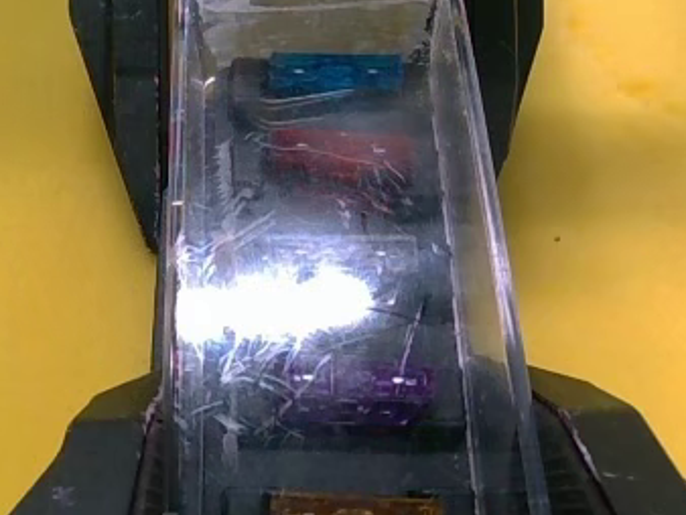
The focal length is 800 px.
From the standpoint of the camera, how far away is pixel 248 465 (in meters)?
0.09

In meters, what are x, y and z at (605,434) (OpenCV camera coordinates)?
(0.025, 0.017, 0.079)

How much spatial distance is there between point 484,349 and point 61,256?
0.222 ft

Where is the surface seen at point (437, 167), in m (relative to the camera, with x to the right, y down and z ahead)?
(0.012, -0.012, 0.109)

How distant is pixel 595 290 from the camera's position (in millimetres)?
132

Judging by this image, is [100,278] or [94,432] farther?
[100,278]

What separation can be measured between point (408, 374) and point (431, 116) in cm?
3.9

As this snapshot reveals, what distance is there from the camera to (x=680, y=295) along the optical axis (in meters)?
0.13

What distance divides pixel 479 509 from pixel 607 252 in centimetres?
6.4

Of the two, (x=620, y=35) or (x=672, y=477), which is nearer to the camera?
(x=672, y=477)

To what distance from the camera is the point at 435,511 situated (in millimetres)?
85

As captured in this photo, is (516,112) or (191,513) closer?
(191,513)

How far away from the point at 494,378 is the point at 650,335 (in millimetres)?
49

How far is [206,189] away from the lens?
0.10 m

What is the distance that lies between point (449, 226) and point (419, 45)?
29mm

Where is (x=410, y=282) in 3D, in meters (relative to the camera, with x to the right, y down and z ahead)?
(0.008, 0.003, 0.100)

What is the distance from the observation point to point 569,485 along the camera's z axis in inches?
2.99

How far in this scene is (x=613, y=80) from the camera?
15.3cm

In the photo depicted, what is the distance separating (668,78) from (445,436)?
0.10 metres

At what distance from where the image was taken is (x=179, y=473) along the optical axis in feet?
0.27

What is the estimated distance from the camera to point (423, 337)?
96 millimetres
